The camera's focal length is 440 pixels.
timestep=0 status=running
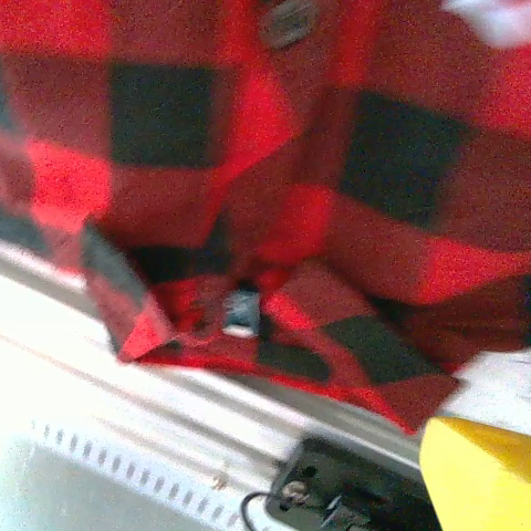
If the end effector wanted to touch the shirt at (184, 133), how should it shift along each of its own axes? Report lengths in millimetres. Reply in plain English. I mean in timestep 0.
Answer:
8 mm to the left, 52 mm up and 85 mm forward in the hand's frame.
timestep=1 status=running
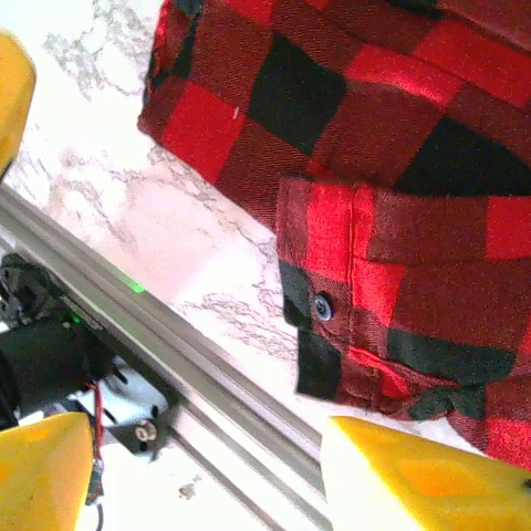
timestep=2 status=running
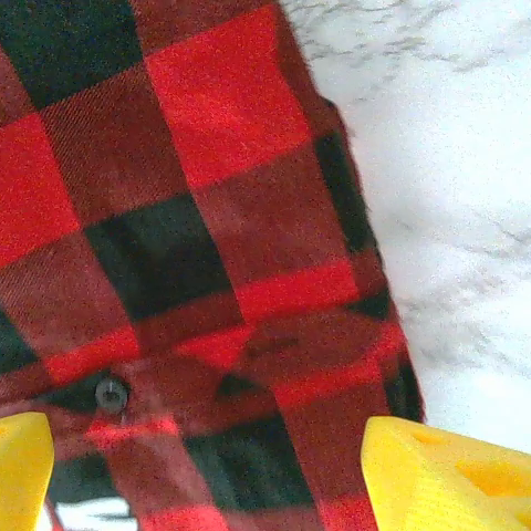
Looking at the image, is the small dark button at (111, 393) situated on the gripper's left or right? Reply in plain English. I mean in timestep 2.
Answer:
Left, as far as I can tell.
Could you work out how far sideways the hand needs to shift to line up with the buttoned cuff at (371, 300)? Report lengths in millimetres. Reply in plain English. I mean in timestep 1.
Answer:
Best guess: 63 mm to the right.
